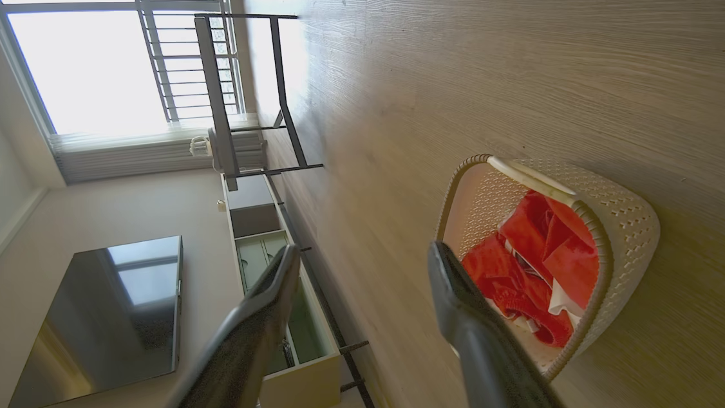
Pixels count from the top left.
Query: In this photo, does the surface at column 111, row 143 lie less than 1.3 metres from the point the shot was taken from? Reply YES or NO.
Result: NO
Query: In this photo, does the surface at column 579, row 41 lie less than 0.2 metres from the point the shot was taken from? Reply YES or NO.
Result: NO
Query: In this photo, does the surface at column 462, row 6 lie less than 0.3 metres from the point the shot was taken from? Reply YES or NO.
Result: NO
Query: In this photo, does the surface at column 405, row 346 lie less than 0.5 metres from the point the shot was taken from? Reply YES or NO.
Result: NO
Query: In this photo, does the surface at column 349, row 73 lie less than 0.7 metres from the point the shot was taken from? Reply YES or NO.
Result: NO
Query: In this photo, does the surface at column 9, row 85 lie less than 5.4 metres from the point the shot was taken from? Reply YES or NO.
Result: YES
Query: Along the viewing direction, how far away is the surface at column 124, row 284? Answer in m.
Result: 1.965 metres
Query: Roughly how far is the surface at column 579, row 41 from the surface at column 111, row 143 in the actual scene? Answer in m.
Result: 3.951 metres
